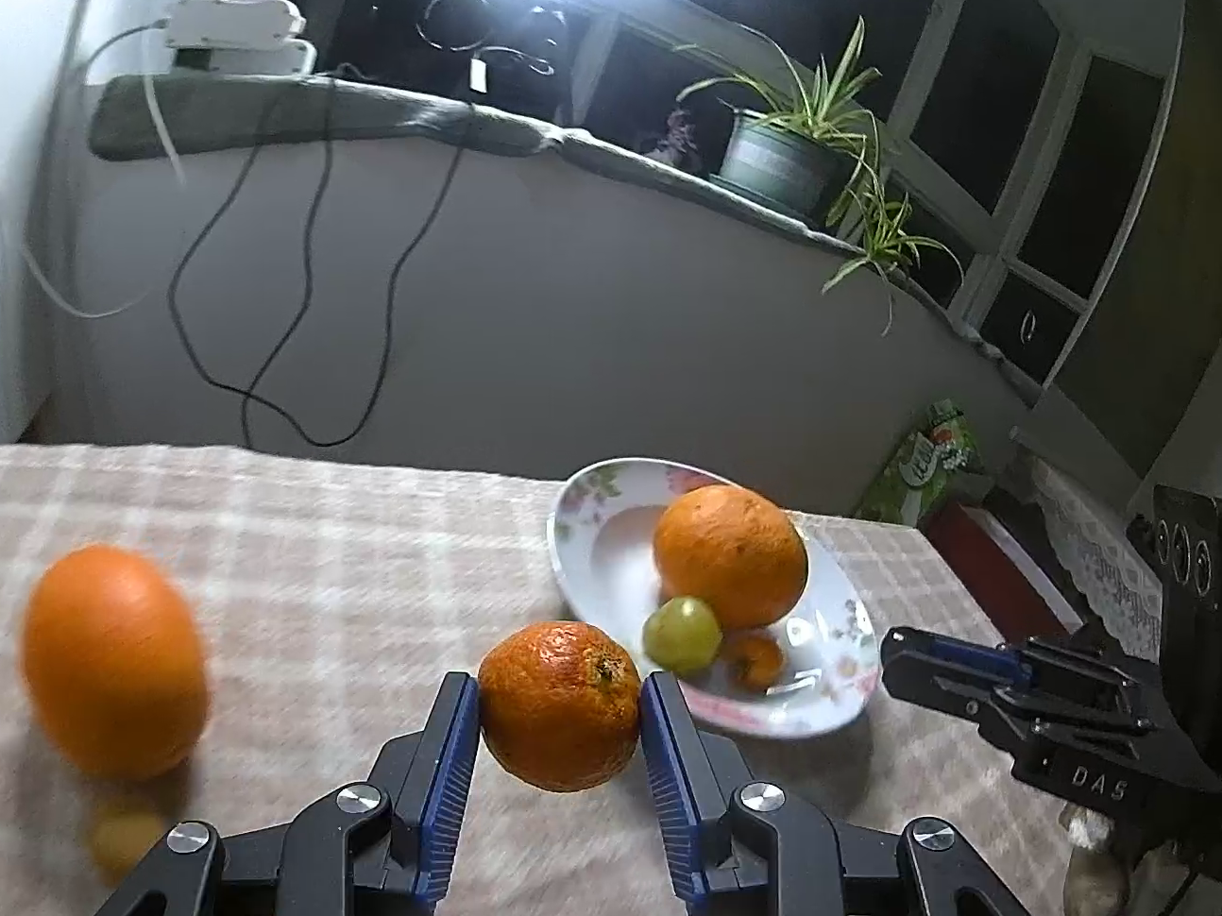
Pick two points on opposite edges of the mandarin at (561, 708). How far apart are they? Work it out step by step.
Actual size ≈ 3.7 cm
Endpoints: (553, 622), (570, 793)
Size in the image = √((570 - 553)² + (793 - 622)²) = 172 px
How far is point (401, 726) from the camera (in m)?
0.192
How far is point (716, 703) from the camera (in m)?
0.211
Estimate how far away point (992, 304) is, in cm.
158.2
